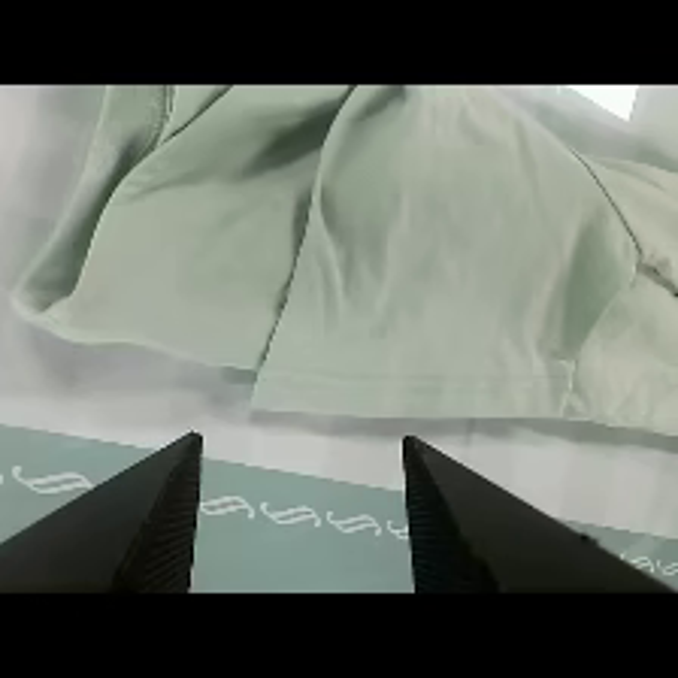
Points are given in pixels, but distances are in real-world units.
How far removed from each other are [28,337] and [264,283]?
99mm

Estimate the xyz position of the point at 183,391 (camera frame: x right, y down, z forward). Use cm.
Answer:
(-5.5, 1.7, 30.0)

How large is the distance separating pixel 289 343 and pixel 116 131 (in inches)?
4.42

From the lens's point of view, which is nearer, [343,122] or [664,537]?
[343,122]

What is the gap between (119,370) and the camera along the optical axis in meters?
0.287

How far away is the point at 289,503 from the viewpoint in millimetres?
325

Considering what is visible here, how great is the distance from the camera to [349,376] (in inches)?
13.29

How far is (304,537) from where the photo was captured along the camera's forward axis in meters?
0.329

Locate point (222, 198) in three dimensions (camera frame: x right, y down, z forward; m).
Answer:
(-0.039, -0.064, 0.305)

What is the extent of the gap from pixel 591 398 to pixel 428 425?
0.116m

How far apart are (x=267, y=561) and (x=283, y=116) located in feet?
0.641

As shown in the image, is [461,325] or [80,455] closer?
[80,455]

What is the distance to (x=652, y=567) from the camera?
44.6cm

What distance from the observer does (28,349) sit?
27.1 cm

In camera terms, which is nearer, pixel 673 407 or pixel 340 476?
pixel 340 476

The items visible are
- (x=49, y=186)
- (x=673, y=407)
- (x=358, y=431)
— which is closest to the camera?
(x=49, y=186)

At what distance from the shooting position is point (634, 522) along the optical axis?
0.437m

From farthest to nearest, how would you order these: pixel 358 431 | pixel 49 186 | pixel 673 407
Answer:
pixel 673 407 > pixel 358 431 > pixel 49 186

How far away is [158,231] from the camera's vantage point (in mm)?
292

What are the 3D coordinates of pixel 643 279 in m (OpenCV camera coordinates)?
(0.195, -0.042, 0.432)

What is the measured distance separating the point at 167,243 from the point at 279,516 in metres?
0.128

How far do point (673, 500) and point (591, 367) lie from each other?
11.4 centimetres

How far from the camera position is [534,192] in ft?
1.271
